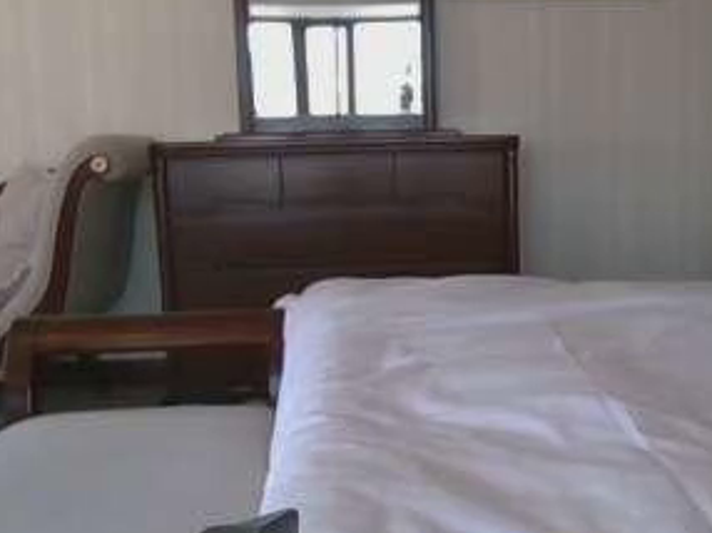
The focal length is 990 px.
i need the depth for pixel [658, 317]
1270 millimetres

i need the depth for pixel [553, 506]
663 millimetres

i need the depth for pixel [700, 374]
987 millimetres

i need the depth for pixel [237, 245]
3196 millimetres

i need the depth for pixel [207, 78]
3635 millimetres

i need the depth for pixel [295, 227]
3188 millimetres

